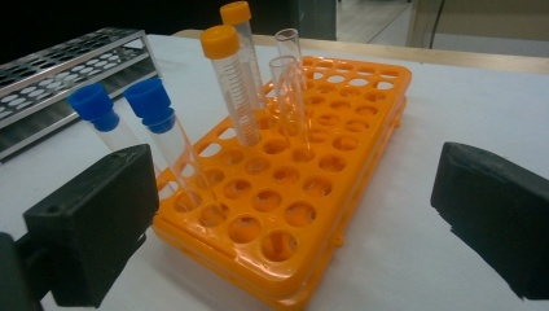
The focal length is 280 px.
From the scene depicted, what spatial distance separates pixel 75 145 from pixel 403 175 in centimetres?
36.0

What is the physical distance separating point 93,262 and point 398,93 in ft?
0.794

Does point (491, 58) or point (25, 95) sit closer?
point (25, 95)

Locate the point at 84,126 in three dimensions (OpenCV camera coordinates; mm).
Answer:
(-248, -38, 366)

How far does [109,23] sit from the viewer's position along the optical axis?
0.797 metres

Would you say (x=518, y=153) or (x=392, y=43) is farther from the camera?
(x=392, y=43)

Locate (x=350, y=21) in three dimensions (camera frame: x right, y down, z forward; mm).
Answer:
(737, -1295, 2710)

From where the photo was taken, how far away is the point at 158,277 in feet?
0.629

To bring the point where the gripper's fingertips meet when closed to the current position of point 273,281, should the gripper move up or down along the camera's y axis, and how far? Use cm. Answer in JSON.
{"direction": "down", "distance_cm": 5.3}

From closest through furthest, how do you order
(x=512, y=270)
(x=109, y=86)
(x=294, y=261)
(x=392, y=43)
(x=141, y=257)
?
(x=512, y=270) → (x=294, y=261) → (x=141, y=257) → (x=109, y=86) → (x=392, y=43)

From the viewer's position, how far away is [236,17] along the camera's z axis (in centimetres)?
19.9

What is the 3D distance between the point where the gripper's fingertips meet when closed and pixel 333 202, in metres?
0.058

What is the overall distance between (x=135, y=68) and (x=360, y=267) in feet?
1.373

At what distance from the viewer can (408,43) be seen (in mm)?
1483

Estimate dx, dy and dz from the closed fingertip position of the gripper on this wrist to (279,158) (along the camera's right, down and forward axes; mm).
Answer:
(-5, -4, 82)

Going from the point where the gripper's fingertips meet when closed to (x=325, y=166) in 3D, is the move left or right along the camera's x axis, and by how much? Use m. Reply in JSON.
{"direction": "right", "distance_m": 0.026}

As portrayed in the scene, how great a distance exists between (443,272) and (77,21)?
95.3 cm

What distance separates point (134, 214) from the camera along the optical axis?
0.074 m

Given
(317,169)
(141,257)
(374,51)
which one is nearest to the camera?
(317,169)

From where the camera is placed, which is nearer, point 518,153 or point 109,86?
point 518,153

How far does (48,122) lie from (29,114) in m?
0.023

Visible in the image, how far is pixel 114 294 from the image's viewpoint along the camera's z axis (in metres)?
0.187

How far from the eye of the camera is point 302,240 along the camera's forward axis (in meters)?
0.145

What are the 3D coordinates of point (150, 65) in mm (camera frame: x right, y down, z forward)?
(-194, -142, 442)

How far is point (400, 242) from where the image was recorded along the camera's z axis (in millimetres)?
190

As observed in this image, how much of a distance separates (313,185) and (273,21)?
153.7 centimetres

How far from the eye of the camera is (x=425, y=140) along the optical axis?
262mm
